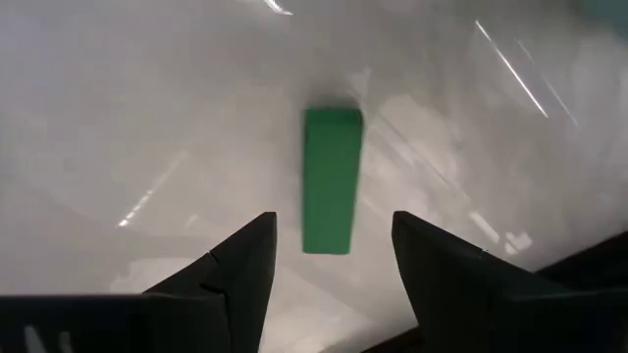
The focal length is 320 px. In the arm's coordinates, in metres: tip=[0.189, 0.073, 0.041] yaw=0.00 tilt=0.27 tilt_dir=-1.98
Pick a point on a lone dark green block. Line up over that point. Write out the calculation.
Lone dark green block: at (332, 182)
Going straight down, the gripper lands at: (345, 167)
Offset right in the picture ≈ -0.006 m
Offset up in the picture ≈ -0.008 m
Picture right, in the arm's axes = (cos(yaw), sin(yaw)) = (cos(0.00), sin(0.00)) = (1.000, 0.000)
Picture up, in the arm's axes = (-sin(yaw), cos(yaw)) = (0.000, 1.000)
Move = offset right × picture right + offset up × picture up = -0.006 × (1.000, 0.000) + (-0.008) × (0.000, 1.000) = (-0.006, -0.008) m
Target = tip + move = (0.189, 0.073) + (-0.006, -0.008) = (0.183, 0.065) m
Length of the move = √((-0.006)² + (-0.008)²) = 0.010 m
Lined up to begin with (within 0.02 m)? 0.010 < 0.02, so yes
